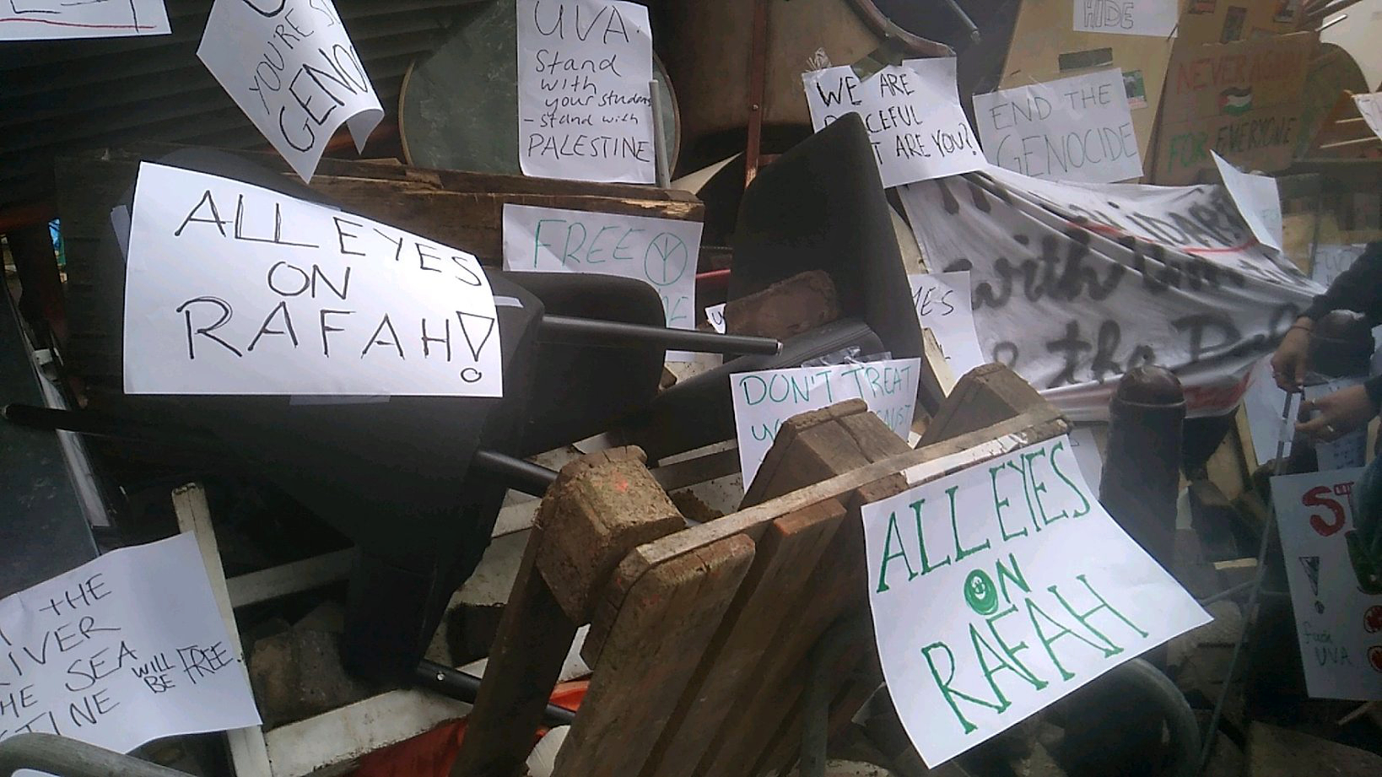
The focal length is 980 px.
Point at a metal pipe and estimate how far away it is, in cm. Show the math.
Pixel: (647, 335)
Edges: (542, 326), (780, 346)
Size in the image = sqrt((780 - 542)**2 + (346 - 326)**2) = 239 px
True size ~ 25.1 cm
Distance = focal length * true size / size in the image = 980 * 25.1 / 239 = 102.9 cm
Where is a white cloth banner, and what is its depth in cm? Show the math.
Pixel: (1109, 283)
Edges: (914, 229), (1287, 325)
Size in the image = sqrt((1287 - 914)**2 + (325 - 229)**2) = 385 px
True size ~ 80.8 cm
Distance = focal length * true size / size in the image = 980 * 80.8 / 385 = 205.7 cm
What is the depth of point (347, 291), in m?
0.796
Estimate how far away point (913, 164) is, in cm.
178.2
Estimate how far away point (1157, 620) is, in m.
0.798
